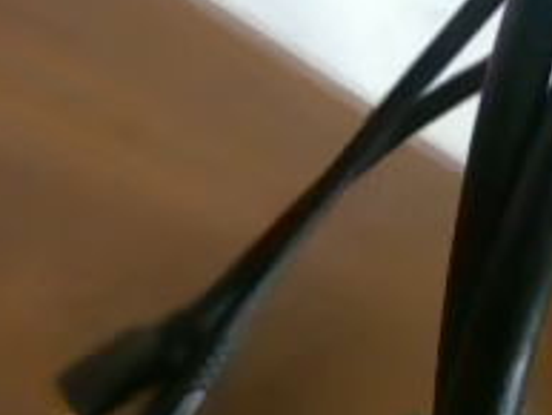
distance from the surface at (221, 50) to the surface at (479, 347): 0.51m
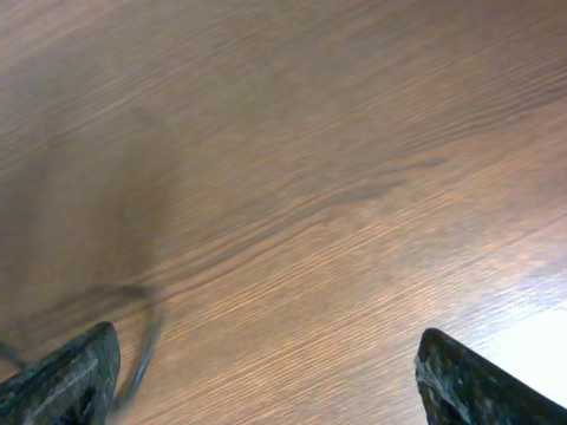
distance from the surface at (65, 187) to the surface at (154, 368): 0.17m
